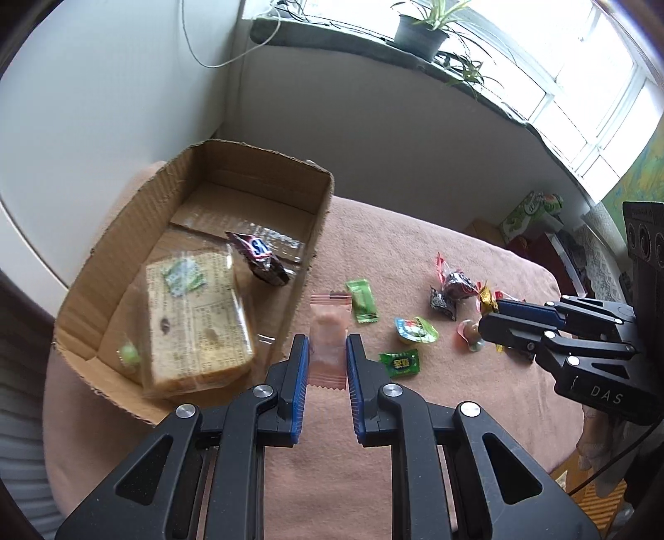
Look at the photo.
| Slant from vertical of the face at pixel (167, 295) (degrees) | 86 |
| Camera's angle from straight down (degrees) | 37 |
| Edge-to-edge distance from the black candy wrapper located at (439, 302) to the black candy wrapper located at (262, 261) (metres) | 0.156 |
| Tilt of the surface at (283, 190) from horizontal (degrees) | 82 |
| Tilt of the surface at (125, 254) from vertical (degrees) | 10 |
